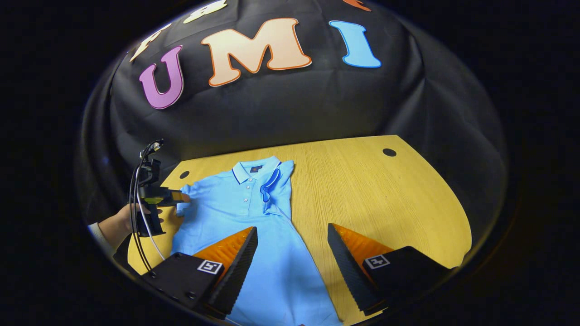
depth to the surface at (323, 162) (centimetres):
45.7
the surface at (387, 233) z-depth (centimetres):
21.4
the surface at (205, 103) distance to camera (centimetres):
43.0
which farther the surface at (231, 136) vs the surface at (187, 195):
surface at (231, 136)
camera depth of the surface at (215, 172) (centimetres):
50.1
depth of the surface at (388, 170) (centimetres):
37.2
